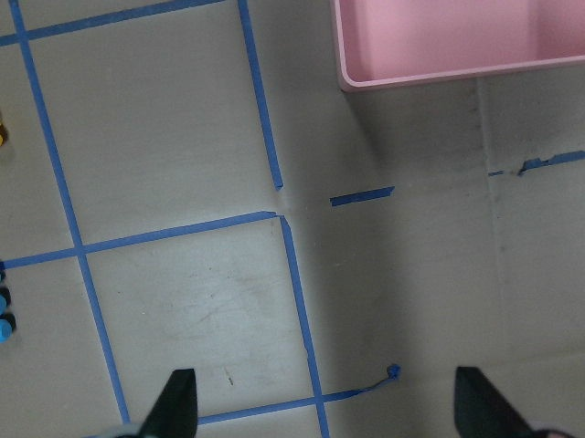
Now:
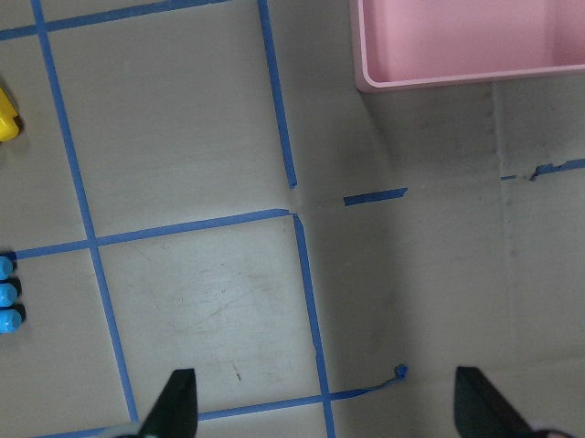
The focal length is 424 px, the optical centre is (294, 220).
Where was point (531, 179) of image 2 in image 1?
[519, 174]
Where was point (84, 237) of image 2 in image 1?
[71, 245]
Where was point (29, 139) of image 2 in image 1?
[14, 148]
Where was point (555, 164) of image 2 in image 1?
[542, 159]
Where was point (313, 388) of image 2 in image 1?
[306, 390]
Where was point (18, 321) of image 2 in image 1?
[8, 331]
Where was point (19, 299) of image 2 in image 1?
[9, 309]
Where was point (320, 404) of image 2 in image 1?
[313, 406]
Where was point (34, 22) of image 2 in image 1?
[15, 31]
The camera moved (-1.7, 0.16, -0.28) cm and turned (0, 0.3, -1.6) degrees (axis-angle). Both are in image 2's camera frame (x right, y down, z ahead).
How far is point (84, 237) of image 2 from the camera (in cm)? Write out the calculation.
Same point in image 1: (71, 245)
Lens distortion: small
Without the rotation = (71, 245) rotated by (0, -0.3, 1.6) degrees = (68, 239)
Disparity in x = 68 - 84 = -16 px
Pixels from centre = 68 - 294 = -226 px
Depth = (focal length * move right - pixels from centre * move ahead) / disparity = (424 * (-1.7) - (-226) * (-0.28)) / (-16) = (-720.8 - 63.28) / (-16) = -784.08 / (-16) = 49.0 cm
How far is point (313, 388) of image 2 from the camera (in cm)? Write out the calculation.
Same point in image 1: (306, 390)
Lens distortion: small
Without the rotation = (306, 390) rotated by (0, -0.3, 1.6) degrees = (299, 390)
Disparity in x = 299 - 313 = -14 px
Pixels from centre = 299 - 294 = 5 px
Depth = (focal length * move right - pixels from centre * move ahead) / disparity = (424 * (-1.7) - 5 * (-0.28)) / (-14) = (-720.8 - (-1.4)) / (-14) = -719.4 / (-14) = 51.4 cm
